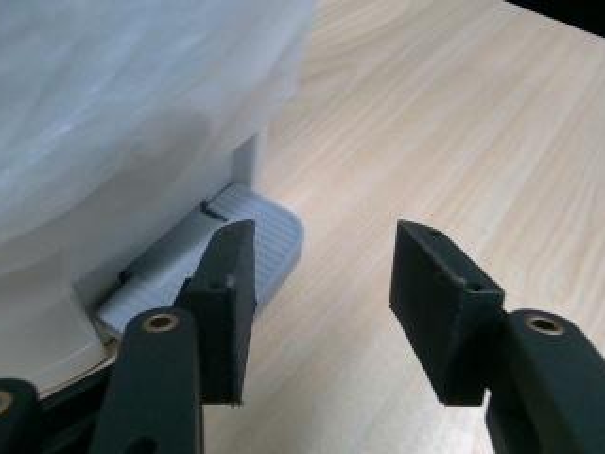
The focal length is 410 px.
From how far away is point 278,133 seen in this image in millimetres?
229

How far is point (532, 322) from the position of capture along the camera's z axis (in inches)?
2.72

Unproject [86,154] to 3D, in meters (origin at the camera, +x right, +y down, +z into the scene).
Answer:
(-0.034, -0.011, 0.063)

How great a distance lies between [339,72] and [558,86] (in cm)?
15.8

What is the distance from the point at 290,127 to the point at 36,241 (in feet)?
0.580

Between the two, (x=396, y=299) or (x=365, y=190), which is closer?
(x=396, y=299)

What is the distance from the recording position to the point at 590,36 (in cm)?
35.0

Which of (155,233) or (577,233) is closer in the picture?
(155,233)

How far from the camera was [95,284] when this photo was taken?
0.117 metres

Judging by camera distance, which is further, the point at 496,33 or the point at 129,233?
the point at 496,33

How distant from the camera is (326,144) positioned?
22.7cm

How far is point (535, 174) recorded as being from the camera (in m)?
0.229

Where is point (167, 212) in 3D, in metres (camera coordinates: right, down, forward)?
(-0.044, -0.005, 0.133)

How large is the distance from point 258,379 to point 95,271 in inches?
2.61

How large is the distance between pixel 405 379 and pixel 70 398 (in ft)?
0.387

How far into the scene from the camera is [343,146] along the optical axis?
0.746 ft

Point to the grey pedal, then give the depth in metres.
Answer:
(276, 235), 0.146 metres

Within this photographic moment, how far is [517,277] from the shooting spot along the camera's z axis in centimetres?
18.4
